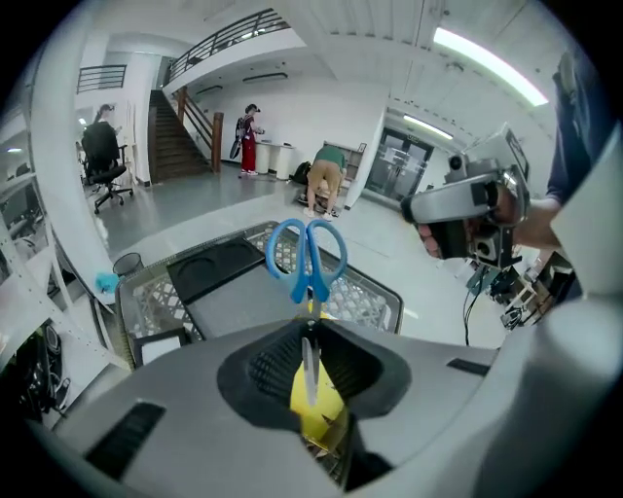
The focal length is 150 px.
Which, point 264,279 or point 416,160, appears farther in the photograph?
point 416,160

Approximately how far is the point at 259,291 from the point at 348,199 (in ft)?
10.705

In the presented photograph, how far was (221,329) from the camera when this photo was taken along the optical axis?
199mm

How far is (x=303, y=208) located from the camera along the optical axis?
2.688 metres

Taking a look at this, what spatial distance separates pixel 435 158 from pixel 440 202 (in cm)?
619.1

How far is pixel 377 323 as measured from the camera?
0.352 metres

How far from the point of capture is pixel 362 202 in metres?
4.246

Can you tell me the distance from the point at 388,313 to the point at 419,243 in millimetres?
3285

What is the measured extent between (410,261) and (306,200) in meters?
2.210

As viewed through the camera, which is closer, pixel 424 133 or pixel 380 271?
pixel 380 271

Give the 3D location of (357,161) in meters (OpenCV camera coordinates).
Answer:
(0.962, -1.777, 2.677)

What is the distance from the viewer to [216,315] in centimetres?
21.4

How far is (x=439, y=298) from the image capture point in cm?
157.8

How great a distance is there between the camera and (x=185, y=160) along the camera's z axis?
87.64 inches

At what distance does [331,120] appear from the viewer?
2461mm

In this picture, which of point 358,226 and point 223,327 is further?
point 358,226

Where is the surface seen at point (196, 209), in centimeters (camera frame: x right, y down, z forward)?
(-120.2, -41.0, 128.8)
